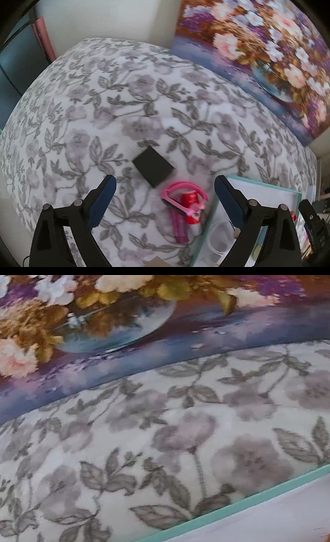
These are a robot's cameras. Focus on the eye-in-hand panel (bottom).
<question>is the camera less than 17 centimeters away from the vase at (122, 326)</question>
<answer>No</answer>
<question>How far apart are the vase at (122, 326) and the spot at pixel (192, 471) in real space, point to point?</question>
<answer>Roughly 20.8 centimeters</answer>
<question>How far is the spot at pixel (321, 539) to the spot at pixel (31, 399)?</question>
<answer>Roughly 44.1 centimeters</answer>
